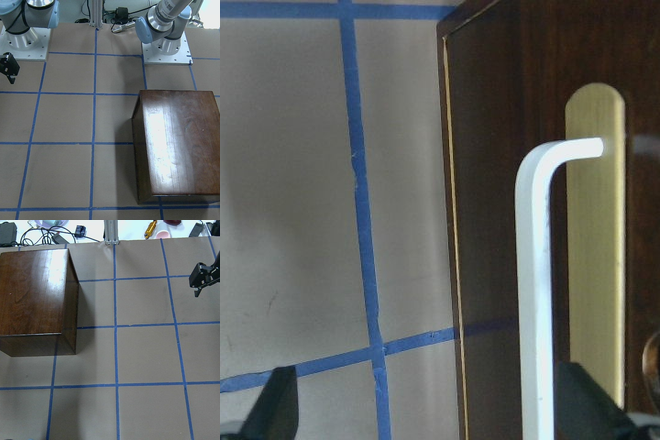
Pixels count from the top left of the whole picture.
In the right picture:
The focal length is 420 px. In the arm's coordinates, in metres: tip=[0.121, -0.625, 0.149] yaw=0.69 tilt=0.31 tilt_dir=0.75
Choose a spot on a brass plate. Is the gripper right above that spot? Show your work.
Brass plate: pixel (597, 230)
Spot straight below the gripper: (345, 283)
Error right in the picture: about 0.070 m
Error up in the picture: about 0.051 m
Picture right, in the arm's axes = (cos(yaw), sin(yaw)) = (cos(0.69), sin(0.69)) = (0.771, 0.637)
Picture up, in the arm's axes = (-sin(yaw), cos(yaw)) = (-0.637, 0.771)
Move = error right * picture right + error up * picture up = 0.070 * (0.771, 0.637) + 0.051 * (-0.637, 0.771) = (0.021, 0.084) m
New position = tip + move = (0.121, -0.625) + (0.021, 0.084) = (0.142, -0.541) m
Length of the move = sqrt(0.021^2 + 0.084^2) = 0.087 m
Lined up (within 0.02 m)? 0.087 >= 0.02, so no
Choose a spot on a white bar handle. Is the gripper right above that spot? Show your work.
White bar handle: pixel (535, 276)
Spot straight below the gripper: (345, 283)
Error right in the picture: about 0.042 m
Error up in the picture: about 0.035 m
Picture right, in the arm's axes = (cos(yaw), sin(yaw)) = (cos(0.69), sin(0.69)) = (0.771, 0.637)
Picture up, in the arm's axes = (-sin(yaw), cos(yaw)) = (-0.637, 0.771)
Move = error right * picture right + error up * picture up = 0.042 * (0.771, 0.637) + 0.035 * (-0.637, 0.771) = (0.010, 0.054) m
New position = tip + move = (0.121, -0.625) + (0.010, 0.054) = (0.131, -0.571) m
Length of the move = sqrt(0.010^2 + 0.054^2) = 0.055 m
Lined up (within 0.02 m)? 0.055 >= 0.02, so no
